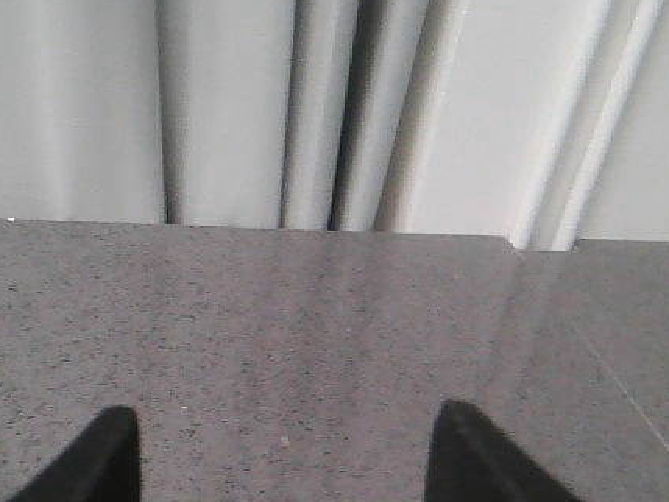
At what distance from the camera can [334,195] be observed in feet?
2.547

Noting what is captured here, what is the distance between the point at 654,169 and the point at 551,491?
31.06 inches

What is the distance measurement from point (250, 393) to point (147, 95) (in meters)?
0.284

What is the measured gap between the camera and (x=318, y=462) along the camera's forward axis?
50.2 cm

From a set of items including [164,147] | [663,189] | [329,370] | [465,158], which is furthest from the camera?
[663,189]

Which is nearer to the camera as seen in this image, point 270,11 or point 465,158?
point 270,11

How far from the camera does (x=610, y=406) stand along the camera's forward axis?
0.602m

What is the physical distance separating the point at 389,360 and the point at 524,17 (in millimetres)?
330

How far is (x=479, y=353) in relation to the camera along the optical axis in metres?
0.632

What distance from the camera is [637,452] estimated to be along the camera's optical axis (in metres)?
0.561

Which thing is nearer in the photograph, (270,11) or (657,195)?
(270,11)

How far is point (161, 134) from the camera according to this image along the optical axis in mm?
694

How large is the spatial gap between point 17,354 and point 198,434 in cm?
14.9

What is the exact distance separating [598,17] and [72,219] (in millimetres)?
507

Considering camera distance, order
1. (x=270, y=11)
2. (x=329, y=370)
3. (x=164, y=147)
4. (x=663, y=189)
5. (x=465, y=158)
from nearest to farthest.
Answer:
(x=329, y=370), (x=270, y=11), (x=164, y=147), (x=465, y=158), (x=663, y=189)

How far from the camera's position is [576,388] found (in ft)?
2.008

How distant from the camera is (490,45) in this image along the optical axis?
69.8cm

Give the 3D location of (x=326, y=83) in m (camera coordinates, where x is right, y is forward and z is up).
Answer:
(-0.007, 0.685, 0.150)

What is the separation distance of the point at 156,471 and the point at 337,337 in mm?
196

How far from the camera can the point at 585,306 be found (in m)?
0.720

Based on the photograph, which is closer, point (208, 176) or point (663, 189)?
point (208, 176)

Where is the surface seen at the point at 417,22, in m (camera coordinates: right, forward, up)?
(0.073, 0.686, 0.203)

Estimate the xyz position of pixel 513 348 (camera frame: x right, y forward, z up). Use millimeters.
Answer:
(149, 644, -81)
